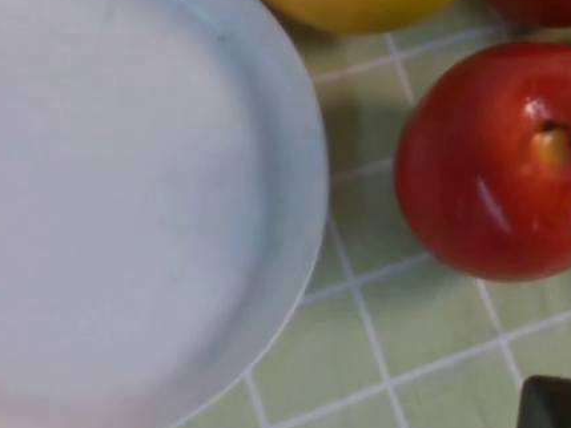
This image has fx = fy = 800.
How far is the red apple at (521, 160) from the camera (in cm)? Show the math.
Real span ≈ 7.4 cm
Opposite edges: (521, 43), (521, 279)
Span in pixels = 279 − 43 = 236 px
Distance from the camera = focal length × real span / span in pixels = 800 × 7.4 / 236 = 25.1 cm
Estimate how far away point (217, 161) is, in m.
0.292
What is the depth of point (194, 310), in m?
0.280
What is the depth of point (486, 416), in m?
0.289
